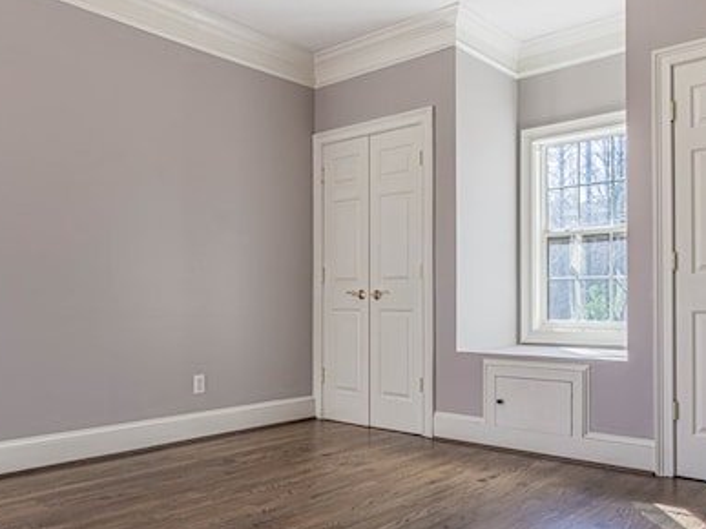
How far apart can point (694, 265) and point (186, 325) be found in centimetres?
304

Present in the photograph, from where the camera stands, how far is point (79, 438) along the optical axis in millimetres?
3803

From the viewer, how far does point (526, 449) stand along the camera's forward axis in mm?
3801

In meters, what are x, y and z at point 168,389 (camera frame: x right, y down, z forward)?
(-1.15, 0.79, 4.23)

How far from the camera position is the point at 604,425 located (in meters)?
3.45

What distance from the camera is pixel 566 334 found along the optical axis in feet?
14.6

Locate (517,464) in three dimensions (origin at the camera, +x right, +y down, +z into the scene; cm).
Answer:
(91, 111, 353)

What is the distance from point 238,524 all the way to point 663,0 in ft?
10.7

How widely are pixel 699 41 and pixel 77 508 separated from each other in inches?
144

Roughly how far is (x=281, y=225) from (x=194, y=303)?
0.94 meters

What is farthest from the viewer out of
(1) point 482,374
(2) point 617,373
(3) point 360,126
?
(3) point 360,126

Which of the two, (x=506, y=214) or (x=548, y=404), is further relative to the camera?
(x=506, y=214)

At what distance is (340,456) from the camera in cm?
377

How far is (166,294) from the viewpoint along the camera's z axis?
4.24 meters

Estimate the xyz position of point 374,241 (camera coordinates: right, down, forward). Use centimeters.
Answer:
(17, -16, 473)

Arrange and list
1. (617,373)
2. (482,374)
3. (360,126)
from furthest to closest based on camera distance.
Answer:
(360,126) → (482,374) → (617,373)

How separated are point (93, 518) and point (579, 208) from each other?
137 inches

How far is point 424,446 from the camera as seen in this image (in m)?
4.05

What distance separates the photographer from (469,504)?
2.83 metres

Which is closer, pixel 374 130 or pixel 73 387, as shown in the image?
pixel 73 387

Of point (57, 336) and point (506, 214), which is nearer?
point (57, 336)

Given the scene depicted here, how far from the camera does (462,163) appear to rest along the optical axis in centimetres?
433

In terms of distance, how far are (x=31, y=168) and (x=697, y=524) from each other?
3.65 meters
